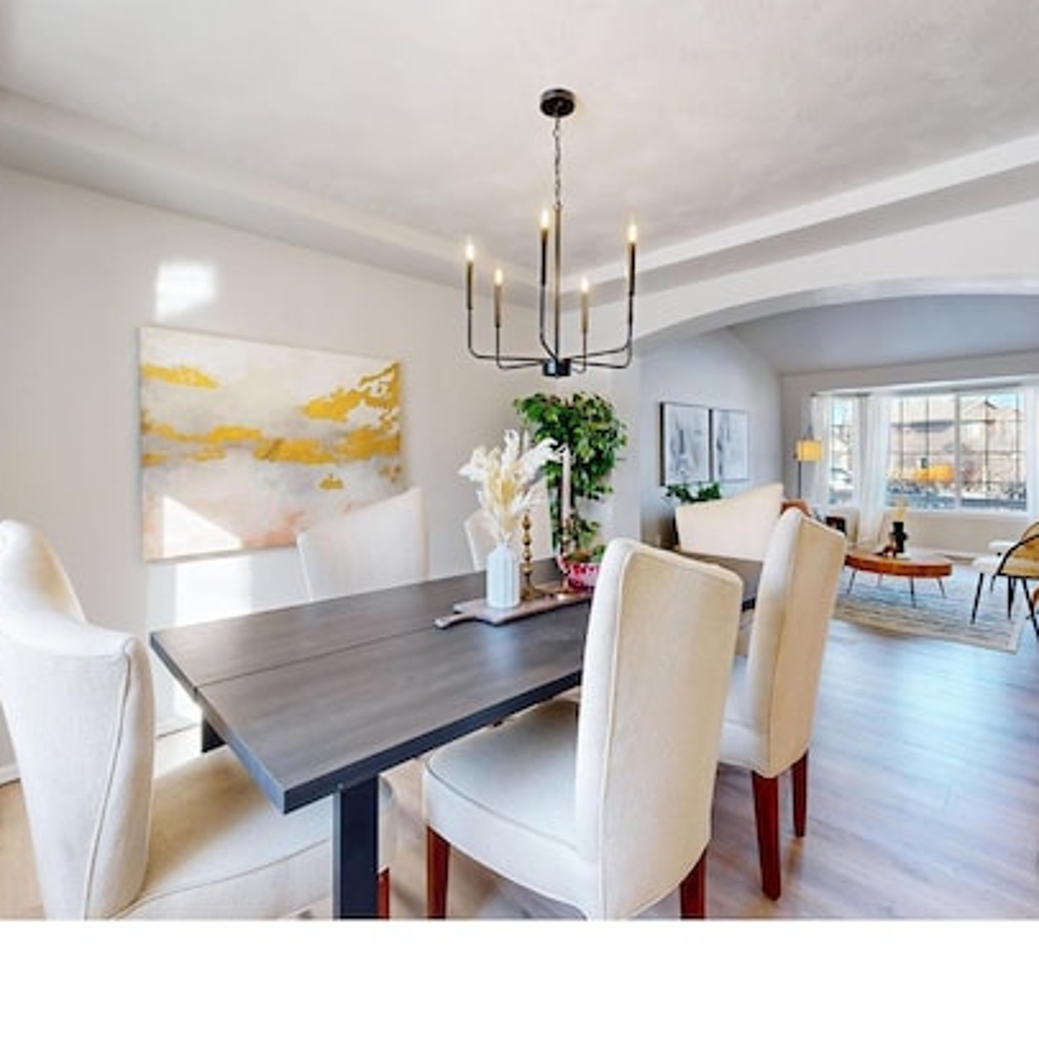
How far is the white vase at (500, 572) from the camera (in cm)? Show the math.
Edges: (502, 543), (501, 610)
Real size ≈ 19.3 cm
Size in pixels = √((502 − 501)² + (610 − 543)²) = 67 px
Focal length ≈ 620 px
Distance = focal length × real size ÷ size in pixels = 620 × 19.3 ÷ 67 = 178.6 cm
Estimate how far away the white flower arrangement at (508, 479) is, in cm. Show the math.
Edges: (550, 438), (498, 544)
Real size ≈ 33.9 cm
Size in pixels = √((550 − 498)² + (544 − 438)²) = 118 px
Distance = focal length × real size ÷ size in pixels = 620 × 33.9 ÷ 118 = 178.1 cm
